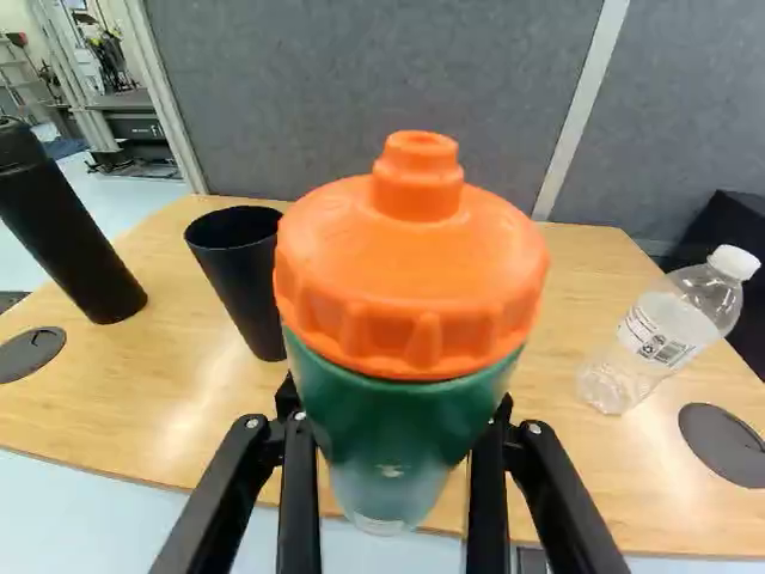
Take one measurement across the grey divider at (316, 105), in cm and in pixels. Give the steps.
Actual span ≈ 82.7 cm
Edge pixels: (178, 105), (568, 105)
Span in the image = 568 - 178 = 390 px
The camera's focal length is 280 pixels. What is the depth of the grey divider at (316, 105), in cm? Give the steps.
Distance from the camera = focal length · actual span / span in the image = 280 · 82.7 / 390 = 59.4 cm
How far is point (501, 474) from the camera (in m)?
0.102
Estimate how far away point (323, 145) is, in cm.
64.8
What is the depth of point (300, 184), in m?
0.712
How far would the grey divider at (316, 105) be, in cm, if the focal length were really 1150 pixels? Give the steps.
Distance from the camera = focal length · actual span / span in the image = 1150 · 82.7 / 390 = 243.9 cm
